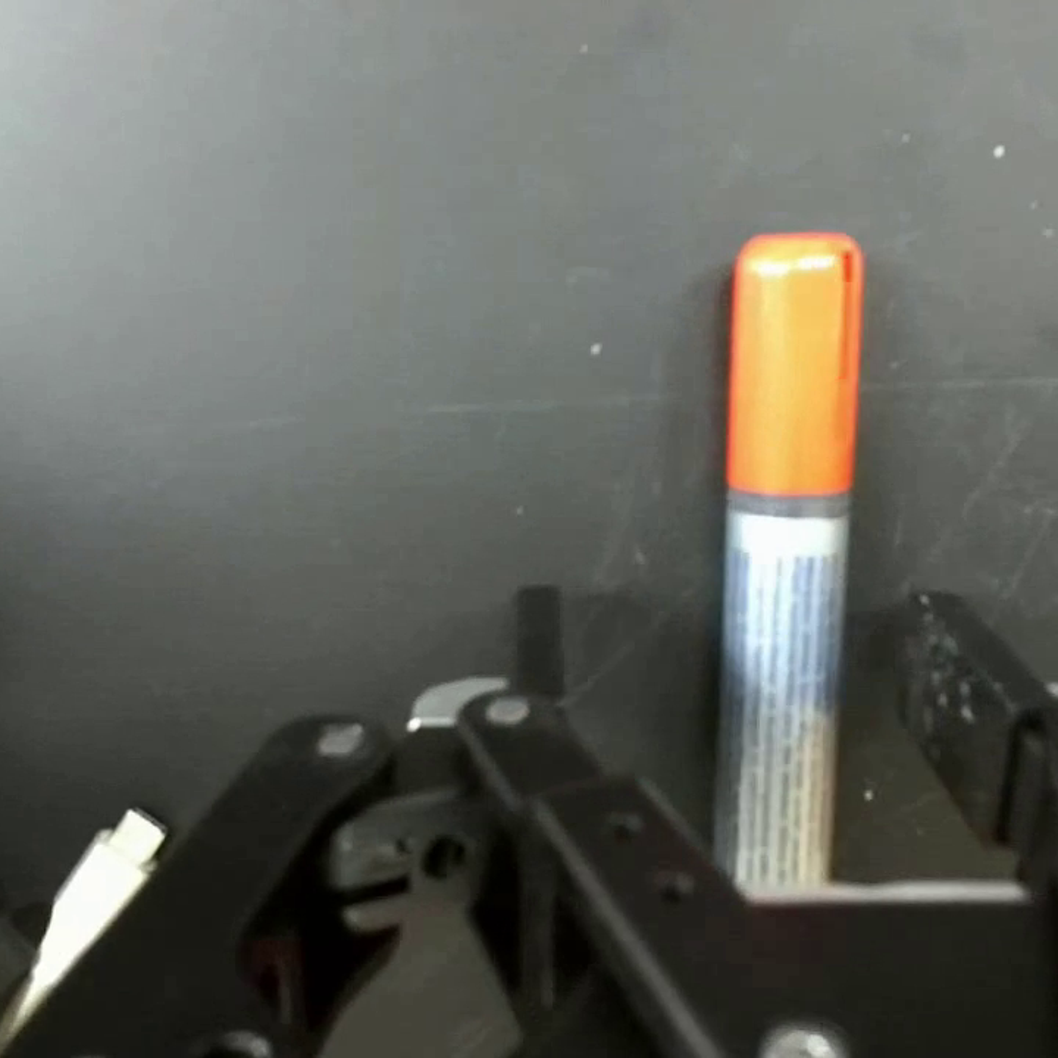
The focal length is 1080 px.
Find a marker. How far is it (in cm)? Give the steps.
Location: (798, 269)
Opposite edges: (726, 558), (845, 563)
Size in the image = sqrt((845 - 726)^2 + (563 - 558)^2) = 119 px
Real size: about 1.8 cm
Depth = focal length * real size / size in the image = 1080 * 1.8 / 119 = 16.3 cm
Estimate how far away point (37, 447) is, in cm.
17.6
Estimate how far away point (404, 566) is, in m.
0.178
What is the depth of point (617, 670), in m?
0.180
